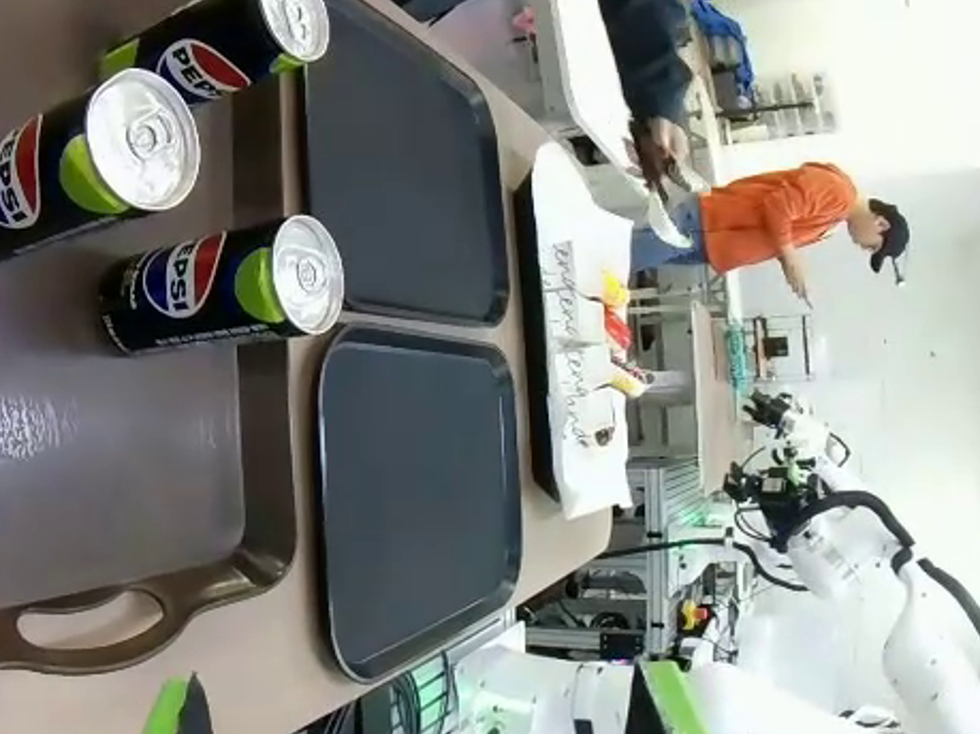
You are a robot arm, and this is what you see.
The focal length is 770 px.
> Estimate how far from the lens the cans is. Measure in centimeters.
31.5
> Please work out how wide one of the cans is. Measure in centimeters.
4.6
